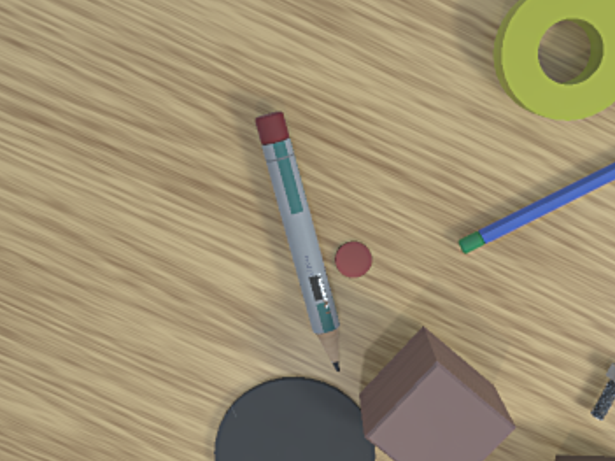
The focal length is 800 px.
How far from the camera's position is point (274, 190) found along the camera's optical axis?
1.361 feet

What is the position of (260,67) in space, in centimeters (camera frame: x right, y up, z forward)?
(-2.4, 8.4, 41.1)

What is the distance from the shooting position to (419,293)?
1.434 ft

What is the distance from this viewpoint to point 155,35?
0.408 metres

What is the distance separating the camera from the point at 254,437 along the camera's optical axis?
1.485 ft

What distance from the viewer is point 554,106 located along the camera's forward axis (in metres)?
0.395

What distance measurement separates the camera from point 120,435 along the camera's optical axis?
0.458 m

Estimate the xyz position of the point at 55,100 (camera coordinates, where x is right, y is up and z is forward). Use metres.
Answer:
(-0.132, 0.068, 0.416)

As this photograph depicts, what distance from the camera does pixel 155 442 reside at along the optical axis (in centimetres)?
45.8

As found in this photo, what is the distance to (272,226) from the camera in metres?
0.430

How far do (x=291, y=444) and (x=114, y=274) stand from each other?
0.138 metres

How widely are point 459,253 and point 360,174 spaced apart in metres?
0.069
